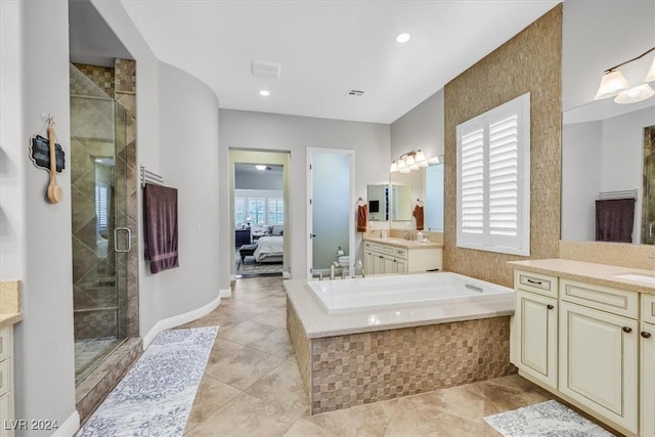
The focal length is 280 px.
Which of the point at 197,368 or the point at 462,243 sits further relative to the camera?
the point at 462,243

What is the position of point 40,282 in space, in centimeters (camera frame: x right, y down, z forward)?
(-137, 31, 132)

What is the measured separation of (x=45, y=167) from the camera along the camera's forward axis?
135 centimetres

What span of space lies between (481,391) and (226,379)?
71.4 inches

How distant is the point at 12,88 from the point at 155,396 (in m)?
1.89

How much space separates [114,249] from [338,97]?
3087 mm

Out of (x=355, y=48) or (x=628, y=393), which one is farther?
(x=355, y=48)

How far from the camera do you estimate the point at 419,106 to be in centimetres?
400

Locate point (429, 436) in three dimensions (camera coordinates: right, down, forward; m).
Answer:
(0.56, 1.19, 1.52)

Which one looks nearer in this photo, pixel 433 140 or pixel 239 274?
pixel 433 140

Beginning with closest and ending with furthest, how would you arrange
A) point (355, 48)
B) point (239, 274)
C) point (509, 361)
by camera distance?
1. point (509, 361)
2. point (355, 48)
3. point (239, 274)

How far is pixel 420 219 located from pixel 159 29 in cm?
362

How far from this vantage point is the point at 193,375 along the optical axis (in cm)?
211

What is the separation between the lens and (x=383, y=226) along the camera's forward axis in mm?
4797

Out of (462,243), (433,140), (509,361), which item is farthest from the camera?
(433,140)

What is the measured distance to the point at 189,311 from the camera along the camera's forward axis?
3.21 metres

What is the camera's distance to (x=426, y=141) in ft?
12.6

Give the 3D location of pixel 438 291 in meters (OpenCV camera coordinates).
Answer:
(1.20, 0.79, 3.00)

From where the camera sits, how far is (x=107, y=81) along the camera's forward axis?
97.5 inches

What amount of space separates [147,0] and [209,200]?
81.8 inches

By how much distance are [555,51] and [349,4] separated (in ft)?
5.33

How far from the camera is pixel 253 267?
635 centimetres

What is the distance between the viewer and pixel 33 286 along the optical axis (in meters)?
1.27
